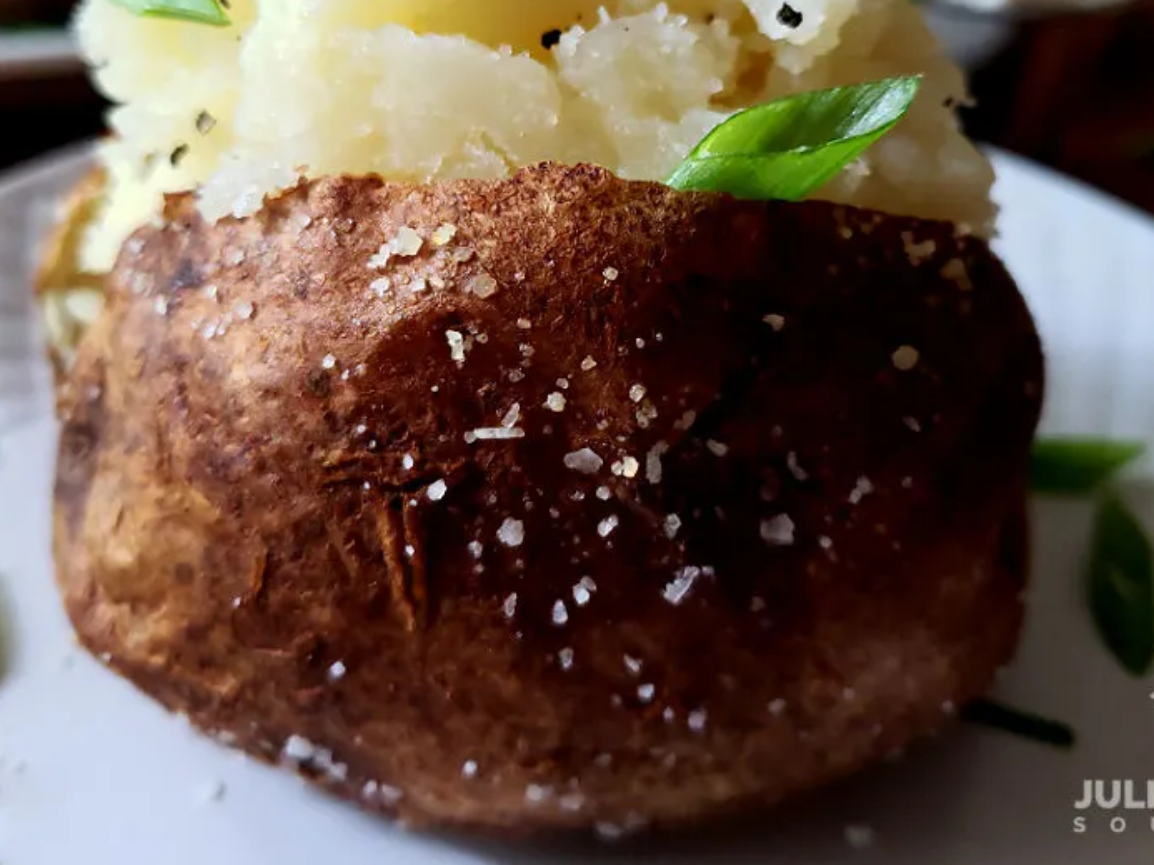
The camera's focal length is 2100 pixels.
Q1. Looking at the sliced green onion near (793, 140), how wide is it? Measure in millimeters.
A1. 8 mm

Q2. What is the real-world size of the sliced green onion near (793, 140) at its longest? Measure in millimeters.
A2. 22 mm

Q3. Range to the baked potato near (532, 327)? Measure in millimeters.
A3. 172 mm

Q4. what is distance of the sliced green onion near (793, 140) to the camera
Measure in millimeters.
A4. 173 mm

